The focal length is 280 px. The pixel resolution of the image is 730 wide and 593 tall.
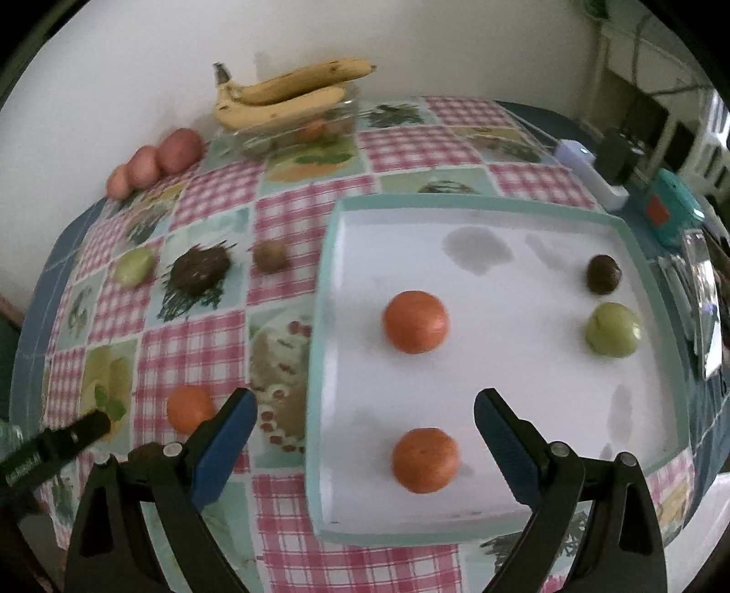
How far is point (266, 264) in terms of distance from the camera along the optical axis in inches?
8.28

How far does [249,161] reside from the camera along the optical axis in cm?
31.5

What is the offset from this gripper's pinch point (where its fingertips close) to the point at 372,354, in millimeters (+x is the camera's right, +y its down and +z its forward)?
(5, -10, 52)

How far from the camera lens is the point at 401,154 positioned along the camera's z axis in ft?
0.894

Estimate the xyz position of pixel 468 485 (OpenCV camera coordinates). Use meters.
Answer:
(0.063, 0.103, 0.138)

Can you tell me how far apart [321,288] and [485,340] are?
0.376 ft

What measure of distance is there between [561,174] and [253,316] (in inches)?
14.46

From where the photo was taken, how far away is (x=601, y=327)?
144 millimetres

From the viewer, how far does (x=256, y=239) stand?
0.800ft

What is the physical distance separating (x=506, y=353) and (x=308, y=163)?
28.0cm

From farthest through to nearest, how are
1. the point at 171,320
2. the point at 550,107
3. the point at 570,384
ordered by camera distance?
the point at 550,107 → the point at 171,320 → the point at 570,384

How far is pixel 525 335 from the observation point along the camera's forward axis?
176 mm

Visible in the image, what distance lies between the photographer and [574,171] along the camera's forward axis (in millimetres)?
254

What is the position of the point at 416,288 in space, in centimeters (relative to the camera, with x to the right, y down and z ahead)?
(3.8, -1.8, 20.1)

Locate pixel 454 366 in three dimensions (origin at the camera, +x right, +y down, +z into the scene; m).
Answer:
(0.059, 0.034, 0.172)

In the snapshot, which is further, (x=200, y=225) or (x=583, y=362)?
(x=200, y=225)

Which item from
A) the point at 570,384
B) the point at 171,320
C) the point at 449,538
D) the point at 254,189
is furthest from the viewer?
the point at 254,189

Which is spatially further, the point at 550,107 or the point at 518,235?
the point at 550,107

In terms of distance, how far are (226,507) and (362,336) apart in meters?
0.157

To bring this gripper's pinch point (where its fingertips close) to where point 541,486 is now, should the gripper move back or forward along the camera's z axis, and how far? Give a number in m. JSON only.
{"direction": "back", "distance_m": 0.073}

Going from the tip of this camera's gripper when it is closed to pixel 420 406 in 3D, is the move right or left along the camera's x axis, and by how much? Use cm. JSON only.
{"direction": "right", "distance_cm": 3.4}

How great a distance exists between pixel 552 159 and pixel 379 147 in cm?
22.8

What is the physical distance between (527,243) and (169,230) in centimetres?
38.4

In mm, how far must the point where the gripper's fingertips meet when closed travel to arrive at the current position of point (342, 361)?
54

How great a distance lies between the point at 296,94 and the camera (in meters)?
0.276

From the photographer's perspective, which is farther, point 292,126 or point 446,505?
point 292,126

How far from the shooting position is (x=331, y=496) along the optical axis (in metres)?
0.142
